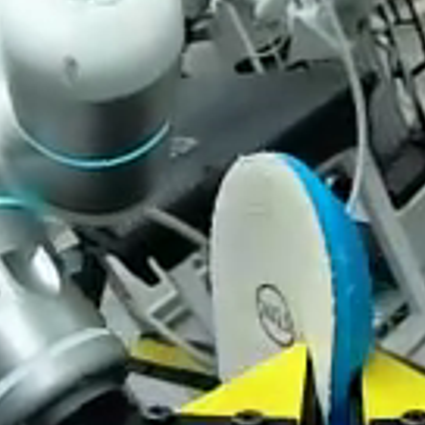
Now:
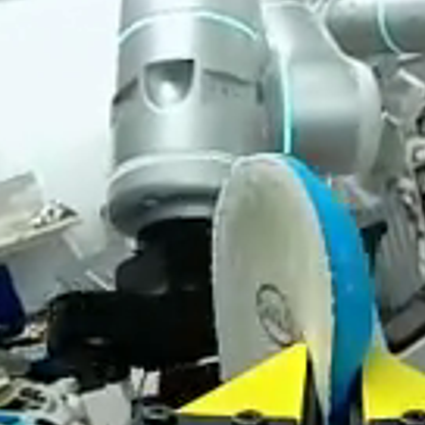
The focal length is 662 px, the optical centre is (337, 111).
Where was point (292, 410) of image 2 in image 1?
on the gripper
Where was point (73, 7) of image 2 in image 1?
out of view
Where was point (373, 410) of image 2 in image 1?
on the gripper
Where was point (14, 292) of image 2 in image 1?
out of view
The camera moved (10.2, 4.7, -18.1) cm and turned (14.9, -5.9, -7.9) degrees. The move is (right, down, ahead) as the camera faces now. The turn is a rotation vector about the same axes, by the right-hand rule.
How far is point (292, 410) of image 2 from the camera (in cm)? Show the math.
In image 1: it moves with the camera, so can't triangulate
Depth by eye ≈ 9.1 cm
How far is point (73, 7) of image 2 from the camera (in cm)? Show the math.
In image 1: out of view, so can't triangulate
Depth by eye ≈ 468.9 cm
